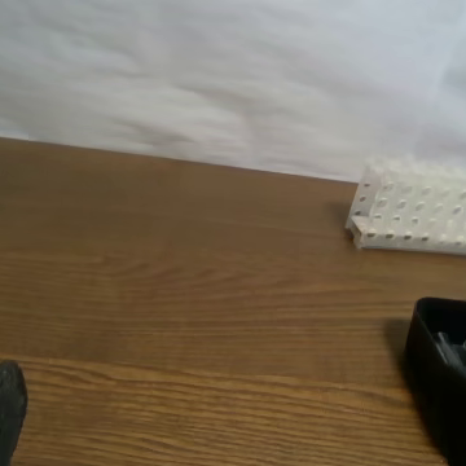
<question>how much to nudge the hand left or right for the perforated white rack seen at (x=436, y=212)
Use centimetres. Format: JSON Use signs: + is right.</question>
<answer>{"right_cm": 21.0}</answer>
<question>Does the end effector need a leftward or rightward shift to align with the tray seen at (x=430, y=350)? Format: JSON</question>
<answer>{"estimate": "right"}</answer>
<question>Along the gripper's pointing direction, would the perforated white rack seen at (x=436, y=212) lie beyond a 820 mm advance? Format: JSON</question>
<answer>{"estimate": false}</answer>
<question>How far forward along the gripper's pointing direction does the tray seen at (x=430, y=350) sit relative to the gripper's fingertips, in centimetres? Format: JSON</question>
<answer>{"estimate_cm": 17.5}</answer>
